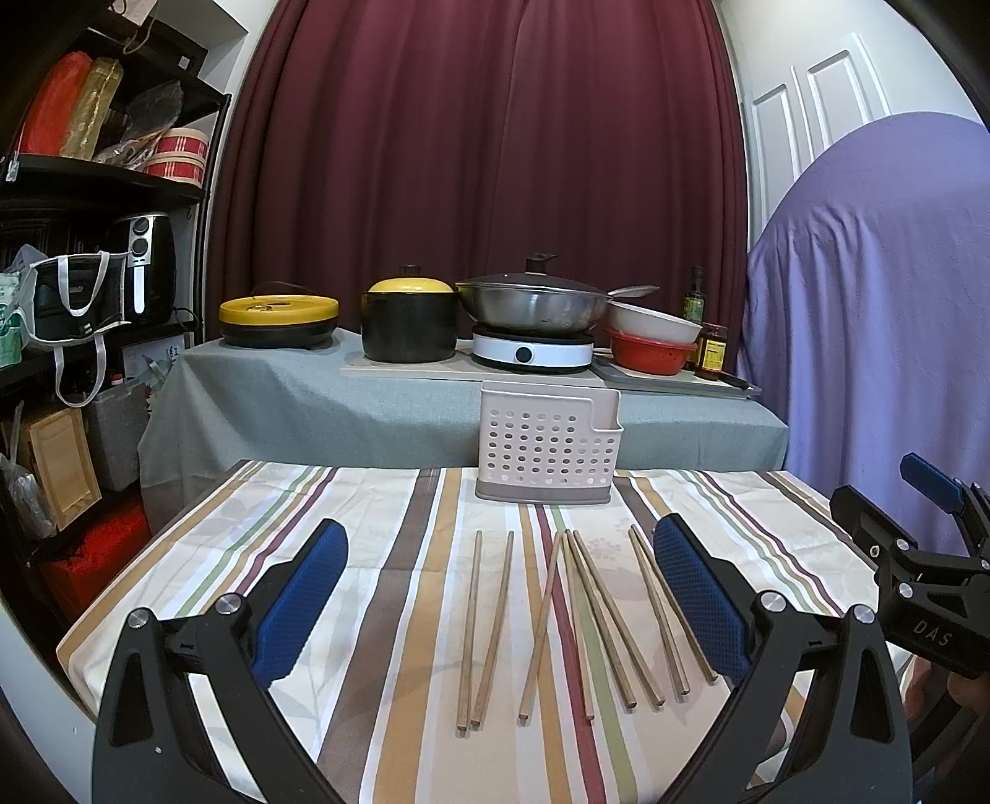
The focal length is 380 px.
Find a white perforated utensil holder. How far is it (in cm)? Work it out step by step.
Position in the image: (548, 444)
Opposite edges: (479, 440), (618, 448)
Size in the image = sqrt((618 - 479)**2 + (448 - 440)**2) = 139 px
Actual size ~ 18.0 cm
Depth = focal length * actual size / size in the image = 380 * 18.0 / 139 = 49.2 cm
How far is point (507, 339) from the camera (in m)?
0.691
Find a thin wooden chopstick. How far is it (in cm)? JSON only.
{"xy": [507, 562], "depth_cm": 36.9}
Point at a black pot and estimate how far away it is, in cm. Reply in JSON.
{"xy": [407, 313], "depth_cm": 70.8}
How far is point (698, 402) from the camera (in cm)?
70.0
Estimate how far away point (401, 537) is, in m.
0.396
